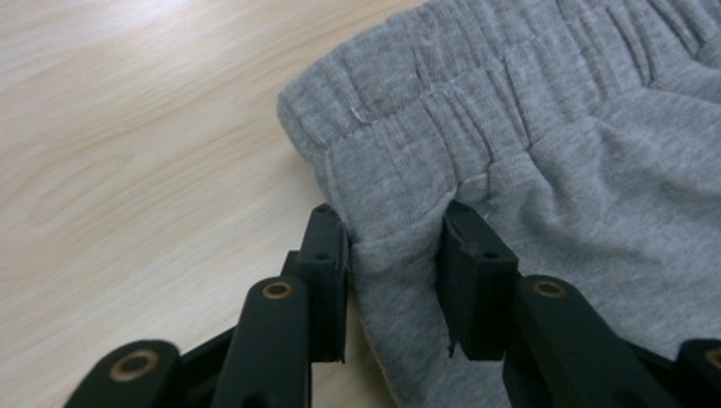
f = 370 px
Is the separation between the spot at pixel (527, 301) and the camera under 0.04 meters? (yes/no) No.
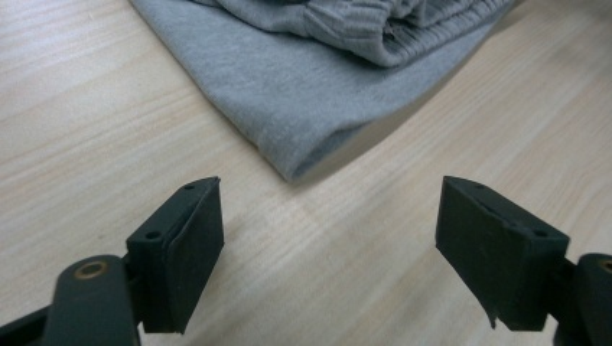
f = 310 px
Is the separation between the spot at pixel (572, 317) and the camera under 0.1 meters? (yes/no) Yes.
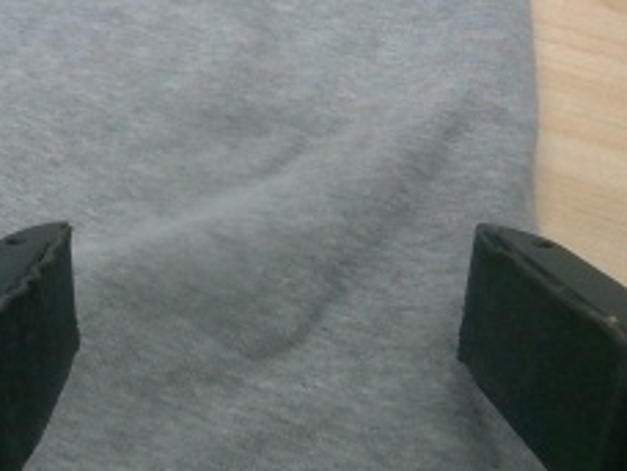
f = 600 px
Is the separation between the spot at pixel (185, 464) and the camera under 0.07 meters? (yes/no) No.
